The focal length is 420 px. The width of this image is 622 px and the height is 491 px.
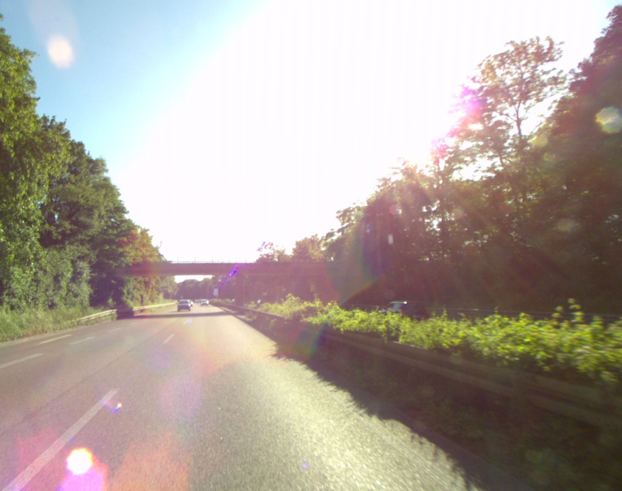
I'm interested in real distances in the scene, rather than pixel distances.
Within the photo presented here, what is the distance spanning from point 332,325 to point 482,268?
98.9 ft

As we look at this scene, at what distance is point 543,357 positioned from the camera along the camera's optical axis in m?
4.59

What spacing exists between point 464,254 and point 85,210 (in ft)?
116

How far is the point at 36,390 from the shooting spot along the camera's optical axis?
6794 millimetres

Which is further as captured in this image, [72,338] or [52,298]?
[52,298]

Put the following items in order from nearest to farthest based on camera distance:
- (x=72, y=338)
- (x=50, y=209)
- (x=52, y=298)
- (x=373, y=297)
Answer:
(x=72, y=338) < (x=52, y=298) < (x=50, y=209) < (x=373, y=297)

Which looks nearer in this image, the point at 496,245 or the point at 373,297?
the point at 496,245

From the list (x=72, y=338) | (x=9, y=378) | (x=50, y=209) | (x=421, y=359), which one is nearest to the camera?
(x=421, y=359)

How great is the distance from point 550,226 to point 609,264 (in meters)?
3.50

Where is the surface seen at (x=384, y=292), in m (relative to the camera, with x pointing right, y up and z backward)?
(7.82, -5.63, -51.91)

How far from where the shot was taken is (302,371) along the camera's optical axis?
9.21 meters

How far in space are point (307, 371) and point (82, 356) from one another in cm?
710

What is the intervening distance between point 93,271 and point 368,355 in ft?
137

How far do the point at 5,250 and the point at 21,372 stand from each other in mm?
14385

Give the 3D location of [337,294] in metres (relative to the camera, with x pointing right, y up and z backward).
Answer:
(3.54, -8.07, -70.98)

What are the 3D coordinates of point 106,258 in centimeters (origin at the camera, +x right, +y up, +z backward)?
(-2382, -119, -4510)

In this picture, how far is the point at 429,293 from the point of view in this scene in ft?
144

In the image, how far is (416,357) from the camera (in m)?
6.57

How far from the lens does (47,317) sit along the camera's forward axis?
20936mm

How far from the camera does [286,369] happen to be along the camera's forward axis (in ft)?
31.1

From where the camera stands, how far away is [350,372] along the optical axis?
344 inches

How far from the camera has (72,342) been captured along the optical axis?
593 inches

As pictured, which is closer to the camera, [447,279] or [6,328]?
[6,328]
